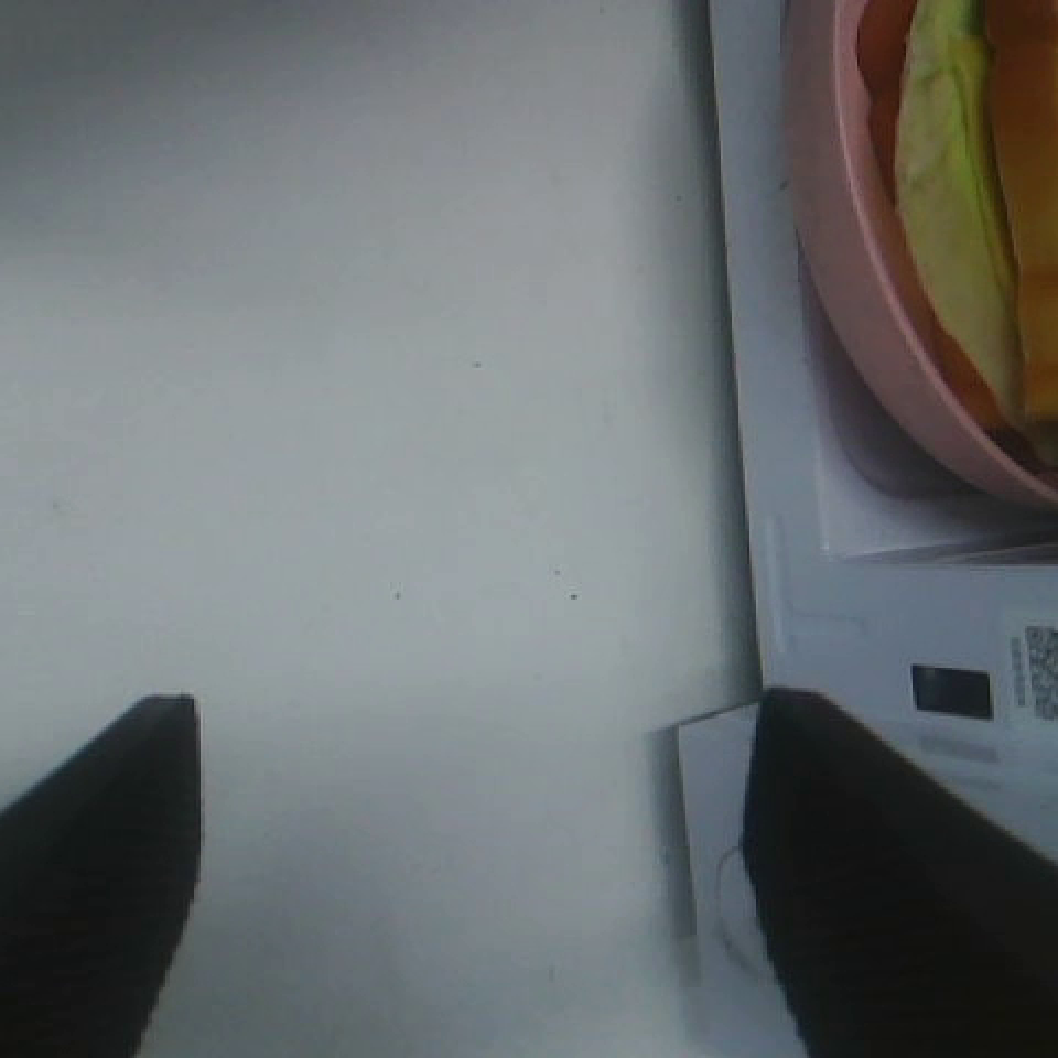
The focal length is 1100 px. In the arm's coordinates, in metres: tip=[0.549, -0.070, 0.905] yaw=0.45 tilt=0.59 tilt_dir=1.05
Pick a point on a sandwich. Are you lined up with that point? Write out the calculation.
Sandwich: pixel (1028, 199)
Where the gripper would land: (127, 589)
Offset right in the picture ≈ 0.220 m
Offset up in the picture ≈ 0.103 m
Picture right, in the arm's axes = (cos(yaw), sin(yaw)) = (cos(0.45), sin(0.45)) = (0.900, 0.435)
Picture up, in the arm's axes = (-sin(yaw), cos(yaw)) = (-0.435, 0.900)
Move = offset right × picture right + offset up × picture up = 0.220 × (0.900, 0.435) + 0.103 × (-0.435, 0.900) = (0.153, 0.188) m
New position = tip + move = (0.549, -0.070) + (0.153, 0.188) = (0.702, 0.118) m
Length of the move = √(0.153² + 0.188²) = 0.242 m
Lined up (within 0.02 m)? 0.242 ≥ 0.02, so no
